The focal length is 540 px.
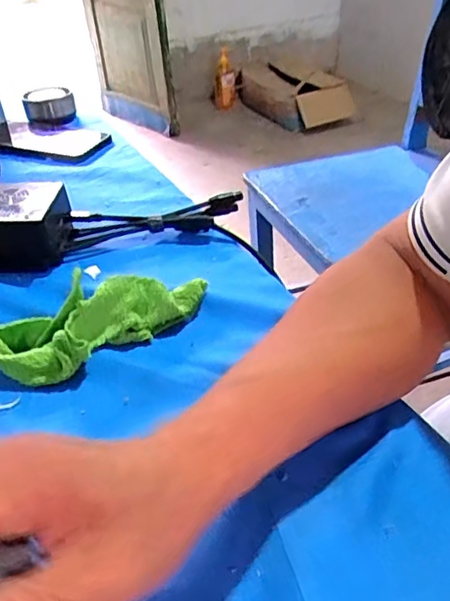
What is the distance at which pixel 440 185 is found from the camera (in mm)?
329

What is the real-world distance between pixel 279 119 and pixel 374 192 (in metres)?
1.349

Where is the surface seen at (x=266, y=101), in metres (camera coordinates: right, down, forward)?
(0.171, -0.800, 2.260)

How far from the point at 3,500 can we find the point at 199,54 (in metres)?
2.405

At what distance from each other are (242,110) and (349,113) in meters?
0.446

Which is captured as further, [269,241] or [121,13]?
[121,13]

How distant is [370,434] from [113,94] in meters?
2.206

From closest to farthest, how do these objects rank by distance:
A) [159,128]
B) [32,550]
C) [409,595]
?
[32,550] < [409,595] < [159,128]

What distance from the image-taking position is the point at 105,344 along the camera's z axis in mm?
384

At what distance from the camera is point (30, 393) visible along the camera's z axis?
358mm

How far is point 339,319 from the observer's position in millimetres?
310

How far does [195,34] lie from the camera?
7.823 feet

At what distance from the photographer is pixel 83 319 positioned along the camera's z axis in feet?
1.226

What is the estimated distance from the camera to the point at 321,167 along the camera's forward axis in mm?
1086

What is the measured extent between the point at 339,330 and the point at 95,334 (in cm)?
17.1

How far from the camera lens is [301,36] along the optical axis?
8.072 feet

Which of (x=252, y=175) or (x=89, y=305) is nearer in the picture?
(x=89, y=305)

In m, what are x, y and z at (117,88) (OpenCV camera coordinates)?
(-0.425, -0.841, 2.253)

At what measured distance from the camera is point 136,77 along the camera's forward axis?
223.4 cm

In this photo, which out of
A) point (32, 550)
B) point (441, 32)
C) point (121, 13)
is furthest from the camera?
point (121, 13)

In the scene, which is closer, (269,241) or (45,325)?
(45,325)

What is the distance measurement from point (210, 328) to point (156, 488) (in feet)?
0.672

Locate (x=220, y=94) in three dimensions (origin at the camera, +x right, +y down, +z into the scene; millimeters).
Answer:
(-17, -869, 2375)
